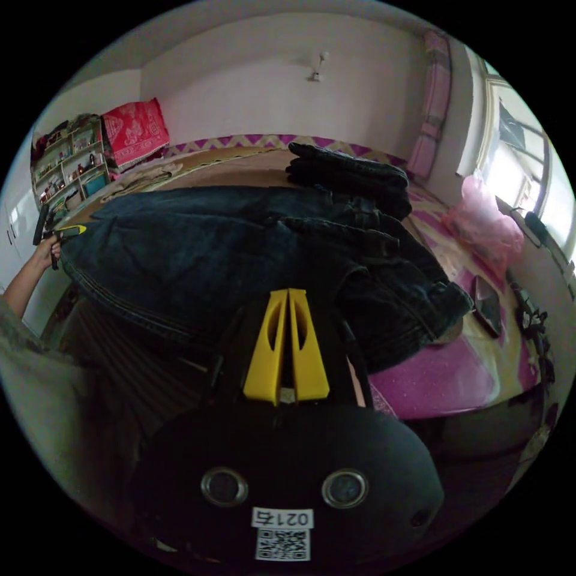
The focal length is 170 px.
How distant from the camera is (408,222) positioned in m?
0.550

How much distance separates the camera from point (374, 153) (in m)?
1.570

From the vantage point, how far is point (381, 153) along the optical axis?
5.044 feet
